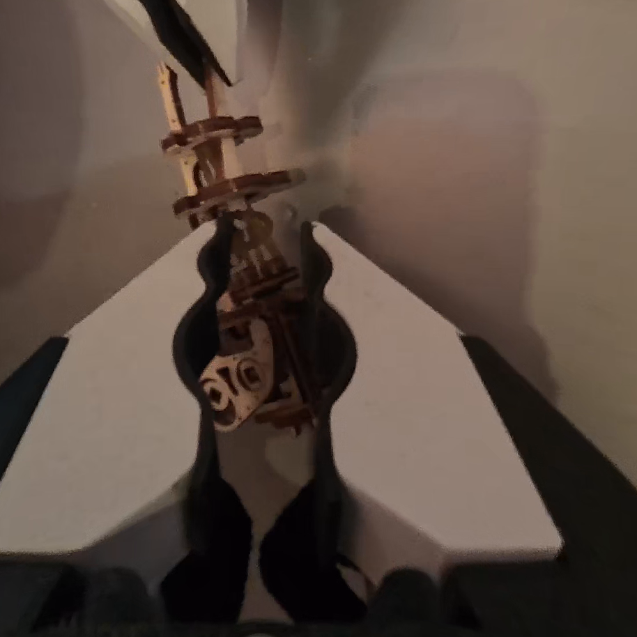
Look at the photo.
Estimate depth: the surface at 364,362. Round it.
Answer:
9 centimetres.
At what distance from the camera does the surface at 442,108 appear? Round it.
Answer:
16 centimetres.
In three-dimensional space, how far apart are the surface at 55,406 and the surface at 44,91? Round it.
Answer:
22 centimetres.
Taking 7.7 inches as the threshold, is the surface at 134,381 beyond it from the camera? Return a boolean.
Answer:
False
